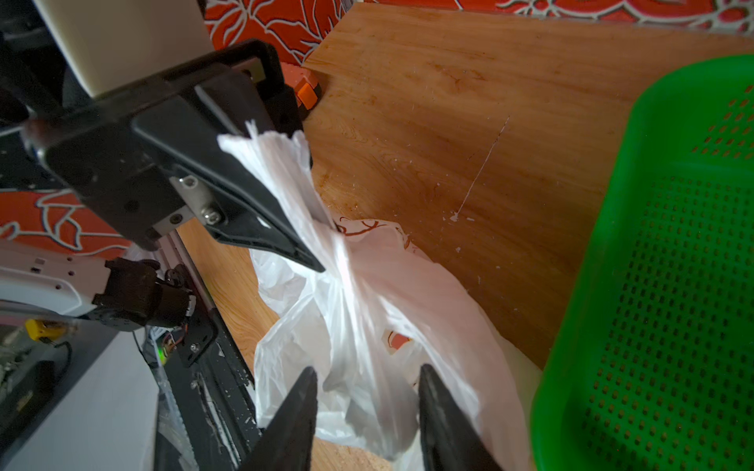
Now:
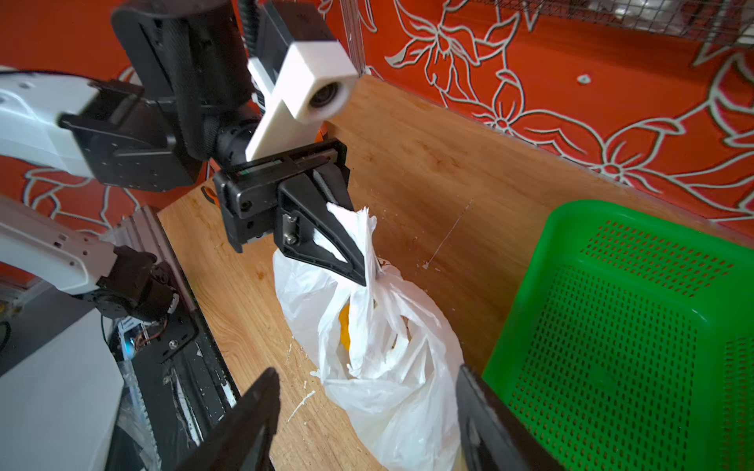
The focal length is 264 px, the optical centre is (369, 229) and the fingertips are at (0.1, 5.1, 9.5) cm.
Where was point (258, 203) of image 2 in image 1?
[108, 167]
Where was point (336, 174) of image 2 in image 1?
[243, 86]
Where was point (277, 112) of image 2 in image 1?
out of view
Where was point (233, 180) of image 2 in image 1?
[41, 132]
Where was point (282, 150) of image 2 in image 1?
[151, 72]
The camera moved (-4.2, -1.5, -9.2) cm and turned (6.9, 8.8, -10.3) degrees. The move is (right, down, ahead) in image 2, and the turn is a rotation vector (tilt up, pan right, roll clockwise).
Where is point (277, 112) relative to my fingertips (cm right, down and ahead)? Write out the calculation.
Match in image 1: out of view, so can't triangulate
Depth ≈ 15.4 cm
Right of the camera ≈ -5.4 cm
Down from the camera ≈ -6.4 cm
From the fingertips = (right, down, depth) − fingertips = (-5.4, -6.4, 15.4) − (0.1, 5.1, 9.5) = (-5.5, -11.5, 5.9) cm
Between the fingers? no
